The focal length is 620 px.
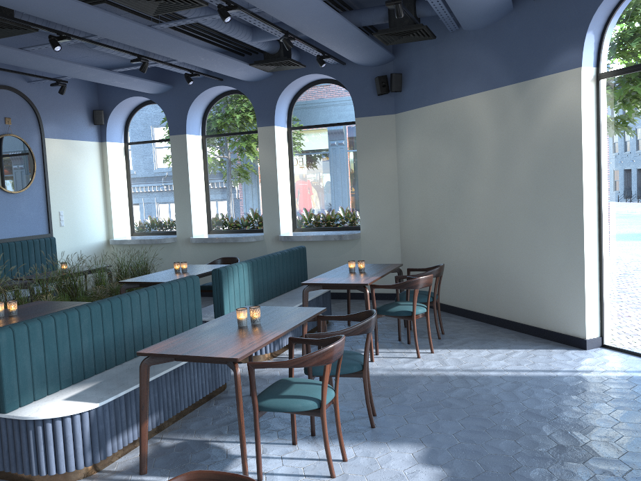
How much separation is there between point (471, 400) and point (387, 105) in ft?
16.9

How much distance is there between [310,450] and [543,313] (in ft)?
11.4

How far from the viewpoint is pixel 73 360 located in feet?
13.5

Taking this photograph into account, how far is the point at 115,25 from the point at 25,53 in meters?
1.78

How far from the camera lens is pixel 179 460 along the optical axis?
12.9ft

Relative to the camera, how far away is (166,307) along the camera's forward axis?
202 inches

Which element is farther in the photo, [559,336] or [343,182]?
[343,182]

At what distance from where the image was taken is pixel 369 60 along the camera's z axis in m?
8.33

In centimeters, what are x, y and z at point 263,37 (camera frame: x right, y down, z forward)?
(-71, -254, 769)

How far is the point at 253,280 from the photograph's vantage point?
261 inches

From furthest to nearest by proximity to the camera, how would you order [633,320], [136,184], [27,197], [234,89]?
[136,184] → [234,89] → [27,197] → [633,320]

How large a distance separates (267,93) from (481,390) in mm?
6027

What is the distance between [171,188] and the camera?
35.4 feet

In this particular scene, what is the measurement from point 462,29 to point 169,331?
4.86 metres

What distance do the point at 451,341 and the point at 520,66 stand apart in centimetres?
297

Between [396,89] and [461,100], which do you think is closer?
[461,100]

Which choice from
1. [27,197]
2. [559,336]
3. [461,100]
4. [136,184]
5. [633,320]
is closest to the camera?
[633,320]

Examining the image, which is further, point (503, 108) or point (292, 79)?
point (292, 79)

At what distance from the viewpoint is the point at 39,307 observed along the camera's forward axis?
18.0 ft

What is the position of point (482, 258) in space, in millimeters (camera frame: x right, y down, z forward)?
(1903, 212, 7275)

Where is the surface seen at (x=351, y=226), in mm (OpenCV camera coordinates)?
(479, -218, 9681)

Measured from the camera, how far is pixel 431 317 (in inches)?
305

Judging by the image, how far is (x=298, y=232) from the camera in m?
9.75
